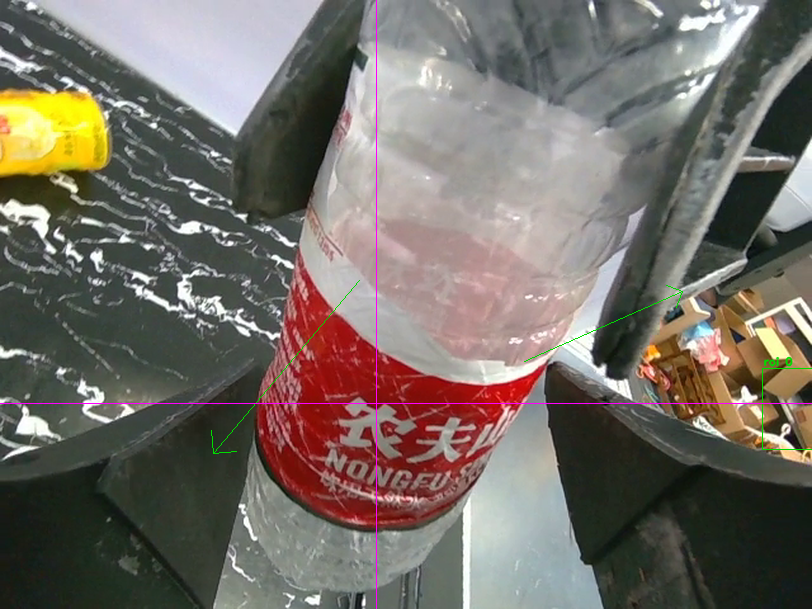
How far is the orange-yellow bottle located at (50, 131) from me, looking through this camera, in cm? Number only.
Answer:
40.6
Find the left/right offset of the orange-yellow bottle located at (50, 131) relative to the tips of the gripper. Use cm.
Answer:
left 29.7
